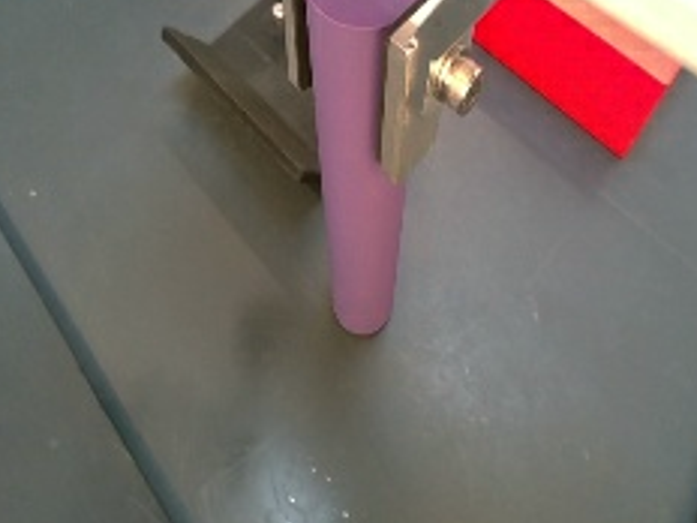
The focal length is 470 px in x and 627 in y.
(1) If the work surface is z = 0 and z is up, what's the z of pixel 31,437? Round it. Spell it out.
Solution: three centimetres
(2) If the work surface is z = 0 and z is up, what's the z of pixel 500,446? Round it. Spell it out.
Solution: zero centimetres
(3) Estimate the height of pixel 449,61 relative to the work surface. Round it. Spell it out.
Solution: fifteen centimetres
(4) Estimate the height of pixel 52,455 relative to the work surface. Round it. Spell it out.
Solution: three centimetres
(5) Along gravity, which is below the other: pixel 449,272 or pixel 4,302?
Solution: pixel 449,272
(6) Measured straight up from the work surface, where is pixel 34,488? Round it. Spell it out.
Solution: four centimetres
